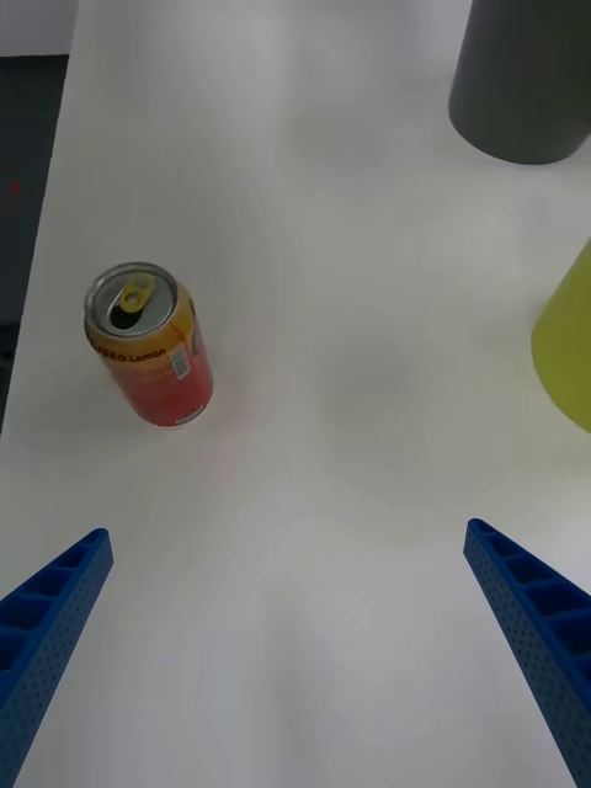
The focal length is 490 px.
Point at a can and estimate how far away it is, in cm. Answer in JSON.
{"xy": [147, 344], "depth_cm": 27.3}
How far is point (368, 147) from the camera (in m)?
0.527
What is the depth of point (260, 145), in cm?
51.8
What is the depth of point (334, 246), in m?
0.462
